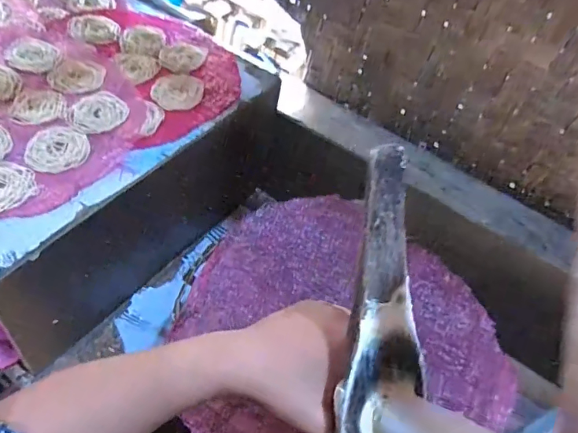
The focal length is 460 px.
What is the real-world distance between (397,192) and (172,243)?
0.54 m

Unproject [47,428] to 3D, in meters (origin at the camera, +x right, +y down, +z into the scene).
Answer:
(-0.162, 0.143, 0.279)

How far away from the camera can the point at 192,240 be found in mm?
755

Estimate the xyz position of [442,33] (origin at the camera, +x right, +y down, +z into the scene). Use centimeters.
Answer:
(22.6, -27.6, 78.9)

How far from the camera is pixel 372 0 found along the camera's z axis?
827mm

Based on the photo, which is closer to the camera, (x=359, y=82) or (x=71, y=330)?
(x=71, y=330)

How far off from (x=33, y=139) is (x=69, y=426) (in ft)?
1.31

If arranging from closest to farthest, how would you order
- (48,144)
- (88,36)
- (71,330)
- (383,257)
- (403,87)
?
(383,257)
(48,144)
(71,330)
(88,36)
(403,87)

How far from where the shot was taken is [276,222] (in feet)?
1.92

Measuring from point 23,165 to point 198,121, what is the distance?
0.24 m

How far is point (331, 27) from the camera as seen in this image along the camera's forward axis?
90.4 cm

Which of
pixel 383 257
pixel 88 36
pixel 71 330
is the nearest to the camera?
pixel 383 257

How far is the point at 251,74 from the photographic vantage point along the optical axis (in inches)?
28.45

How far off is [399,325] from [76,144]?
46.8cm

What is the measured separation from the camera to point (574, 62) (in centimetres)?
71.6

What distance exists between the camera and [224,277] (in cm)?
51.6

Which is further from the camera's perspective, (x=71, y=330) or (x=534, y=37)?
(x=534, y=37)

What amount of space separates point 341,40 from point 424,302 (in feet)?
1.81

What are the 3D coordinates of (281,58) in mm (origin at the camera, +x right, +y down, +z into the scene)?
(-25, -339, 1050)

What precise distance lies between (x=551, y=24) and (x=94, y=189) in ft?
2.08

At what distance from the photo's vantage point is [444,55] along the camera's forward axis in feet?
2.65

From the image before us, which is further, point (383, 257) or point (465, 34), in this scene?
point (465, 34)

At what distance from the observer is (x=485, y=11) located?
734 millimetres
